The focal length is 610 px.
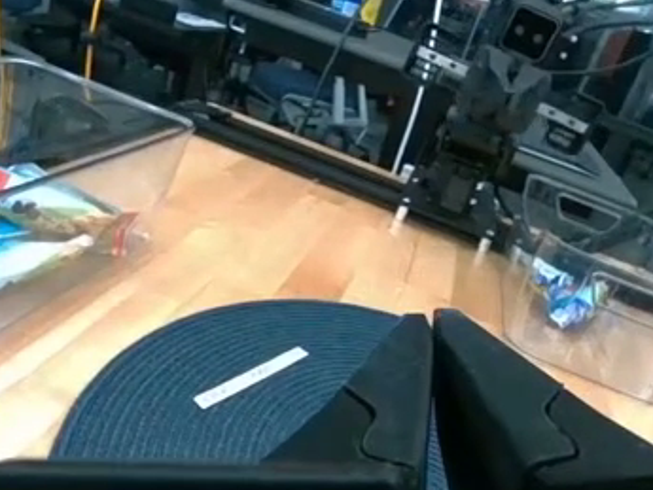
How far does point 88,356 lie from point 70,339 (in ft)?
0.059

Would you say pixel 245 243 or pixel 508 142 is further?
pixel 508 142

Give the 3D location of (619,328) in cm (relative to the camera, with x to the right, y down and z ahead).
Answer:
(23.8, 6.7, 48.6)

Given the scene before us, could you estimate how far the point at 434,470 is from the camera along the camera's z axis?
35.1 centimetres

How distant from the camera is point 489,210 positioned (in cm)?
76.3

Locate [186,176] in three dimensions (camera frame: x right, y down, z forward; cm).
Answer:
(-14.5, -7.1, 64.2)

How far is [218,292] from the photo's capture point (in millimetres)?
458

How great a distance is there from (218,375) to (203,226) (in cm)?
21.1

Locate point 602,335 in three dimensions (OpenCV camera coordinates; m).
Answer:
(0.227, 0.074, 0.493)

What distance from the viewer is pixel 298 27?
3.383ft

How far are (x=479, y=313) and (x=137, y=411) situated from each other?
345 mm

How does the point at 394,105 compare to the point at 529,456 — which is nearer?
the point at 529,456

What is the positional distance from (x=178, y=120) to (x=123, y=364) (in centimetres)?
19.9

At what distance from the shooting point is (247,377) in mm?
375

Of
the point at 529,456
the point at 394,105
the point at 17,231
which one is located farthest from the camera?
the point at 394,105

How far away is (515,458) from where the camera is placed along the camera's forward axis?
0.208ft

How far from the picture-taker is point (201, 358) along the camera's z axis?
37.6 centimetres

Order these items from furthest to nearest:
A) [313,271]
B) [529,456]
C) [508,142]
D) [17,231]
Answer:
[508,142], [313,271], [17,231], [529,456]

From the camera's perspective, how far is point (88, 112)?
0.492 meters

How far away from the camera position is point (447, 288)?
594 mm

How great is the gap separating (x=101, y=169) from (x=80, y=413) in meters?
0.160

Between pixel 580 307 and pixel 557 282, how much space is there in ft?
0.087

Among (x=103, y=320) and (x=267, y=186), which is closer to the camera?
(x=103, y=320)
